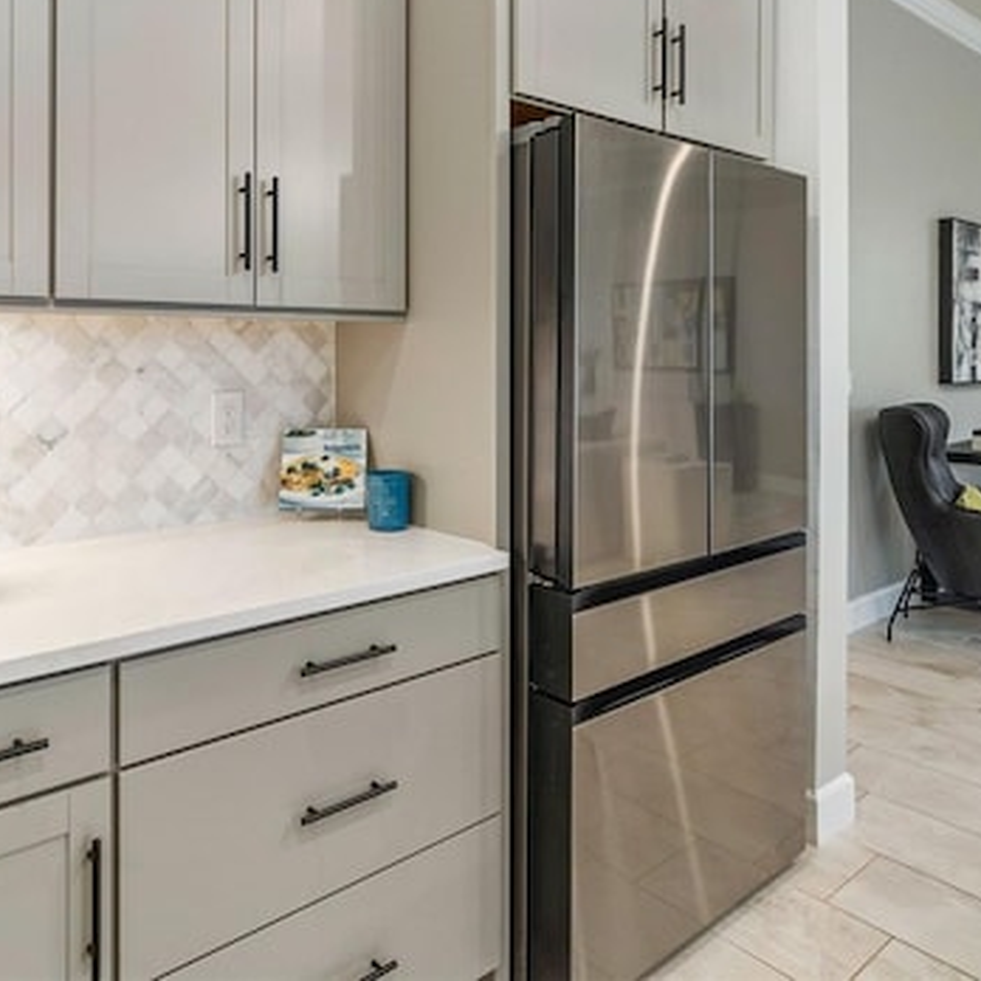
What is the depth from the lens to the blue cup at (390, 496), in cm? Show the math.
Edge pixels: (390, 468), (390, 532)
Actual span across the line of sight ≈ 14.0 cm
Apparent span = 532 − 468 = 64 px
Focal length ≈ 860 px
Distance = focal length × actual span ÷ apparent span = 860 × 14.0 ÷ 64 = 188.1 cm
